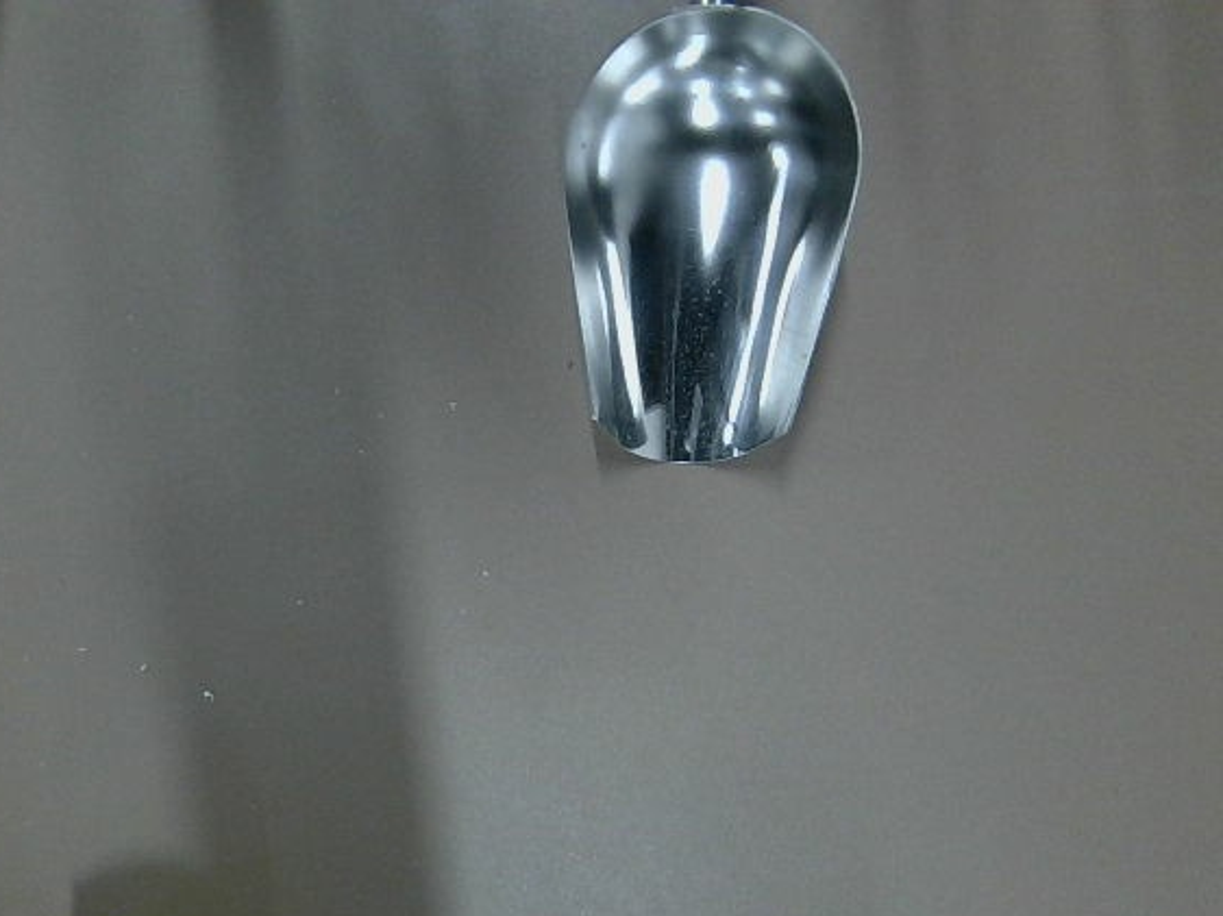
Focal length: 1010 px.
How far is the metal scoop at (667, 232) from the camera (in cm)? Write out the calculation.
Physical span ≈ 9.3 cm
Edge pixels: (571, 232), (845, 232)
Span in pixels = 845 − 571 = 274 px
Depth = focal length × physical span / span in pixels = 1010 × 9.3 / 274 = 34.3 cm
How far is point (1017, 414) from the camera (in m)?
0.36
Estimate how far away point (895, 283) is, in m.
0.36
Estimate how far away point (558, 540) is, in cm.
37.2
